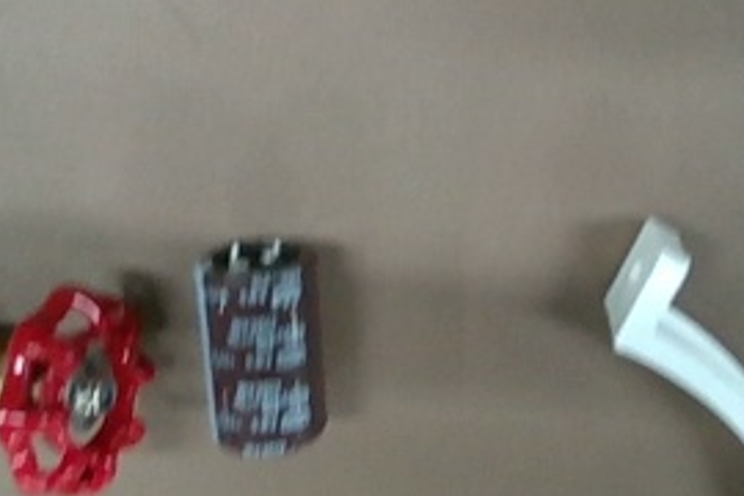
(1) Checking: how far is the red-handled brass valve at (78, 367) from my camera right now, in cm?
Solution: About 24.8 centimetres from the camera.
(2) What is the depth value of the capacitor at (254, 282), in cm?
Solution: That's 24.7 centimetres.
(3) How much is the width of the capacitor at (254, 282), in cm?
Solution: Around 2.7 centimetres across.
(4) Measure longest side of the capacitor at (254, 282). (in cm)
Solution: That's around 5.2 centimetres.
(5) Taking depth into account, what's the distance between the red-handled brass valve at (78, 367) and the capacitor at (254, 282), in cm?
Solution: Around 4.6 centimetres, point to point.
